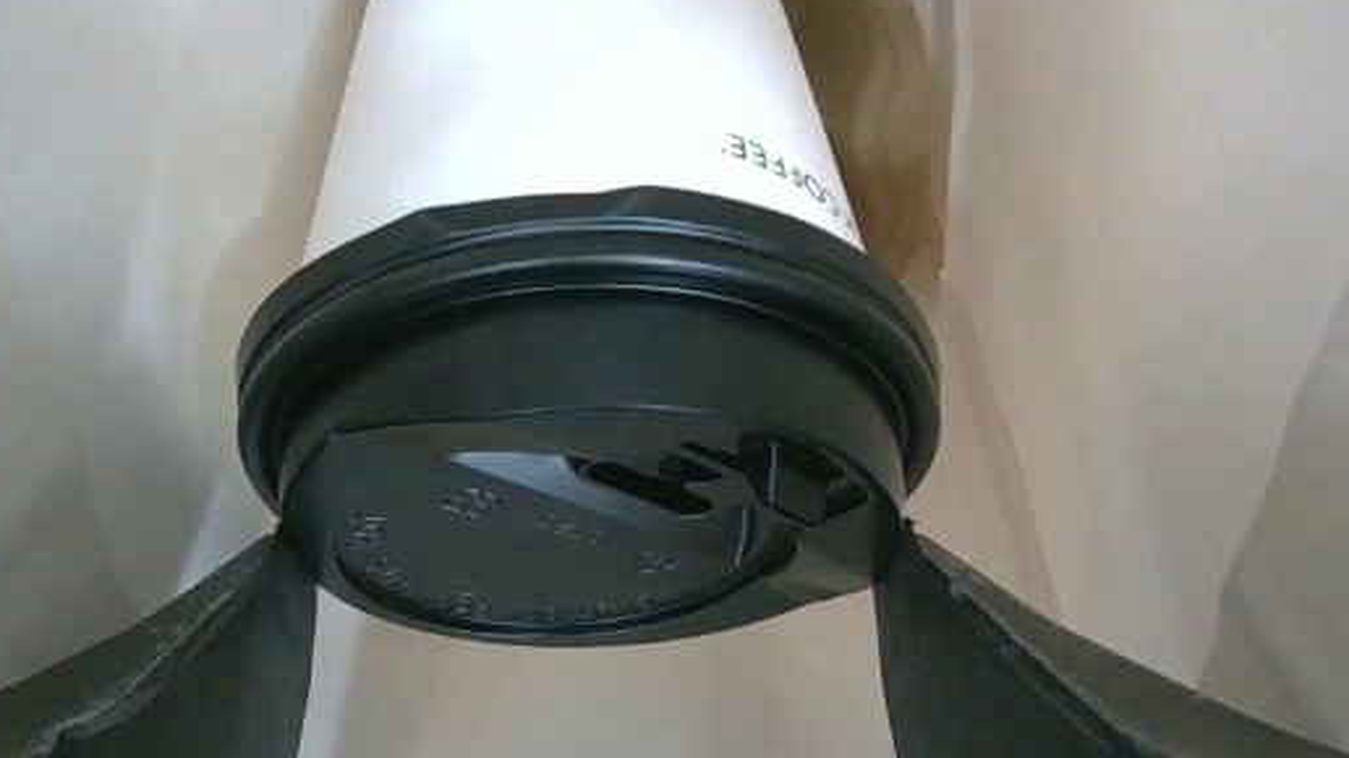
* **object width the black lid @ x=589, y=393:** 8 centimetres.
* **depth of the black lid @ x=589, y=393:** 11 centimetres.
